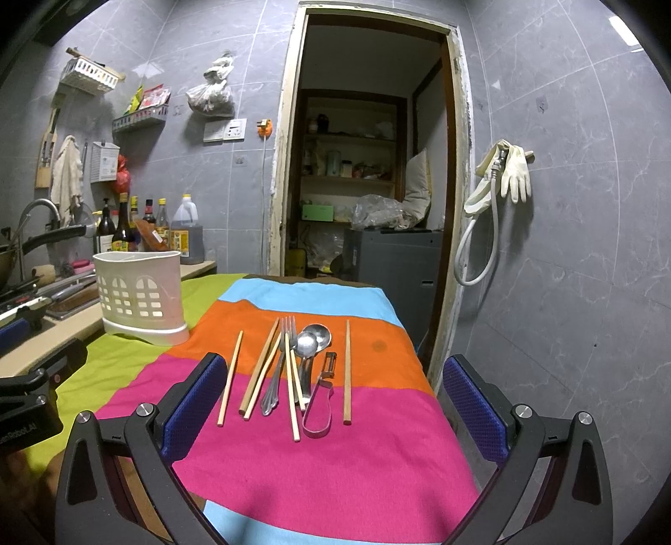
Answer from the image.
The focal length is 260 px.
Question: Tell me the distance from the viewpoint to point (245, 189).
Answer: That's 33.5 inches.

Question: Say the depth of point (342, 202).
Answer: I'd estimate 84.5 inches.

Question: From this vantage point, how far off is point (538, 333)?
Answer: The depth is 22.8 inches.

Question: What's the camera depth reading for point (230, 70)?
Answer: About 26.3 inches.

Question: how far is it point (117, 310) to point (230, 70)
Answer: approx 36.0 inches

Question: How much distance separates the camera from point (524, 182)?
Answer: 22.9 inches or so.

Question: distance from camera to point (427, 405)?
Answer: That's 9.1 inches.

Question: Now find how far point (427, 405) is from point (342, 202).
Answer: approx 81.5 inches

